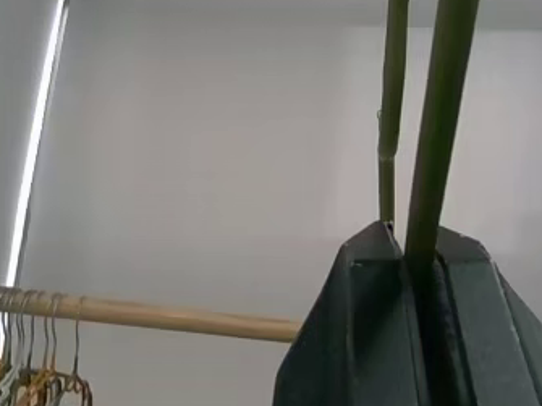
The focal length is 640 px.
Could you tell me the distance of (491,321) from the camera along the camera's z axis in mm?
68

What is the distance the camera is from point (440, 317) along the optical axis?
0.070 metres

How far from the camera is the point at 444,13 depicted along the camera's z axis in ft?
0.223

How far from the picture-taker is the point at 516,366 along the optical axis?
0.210ft

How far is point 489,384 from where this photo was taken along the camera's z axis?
0.062 m

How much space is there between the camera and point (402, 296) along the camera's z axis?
7.2 centimetres

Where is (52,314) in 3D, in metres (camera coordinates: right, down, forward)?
(-0.251, 0.130, 0.772)

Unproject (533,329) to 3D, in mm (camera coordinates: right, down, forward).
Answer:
(29, 14, 69)

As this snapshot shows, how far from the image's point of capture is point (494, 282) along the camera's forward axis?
0.239 ft

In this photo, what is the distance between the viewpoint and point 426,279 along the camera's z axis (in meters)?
0.077
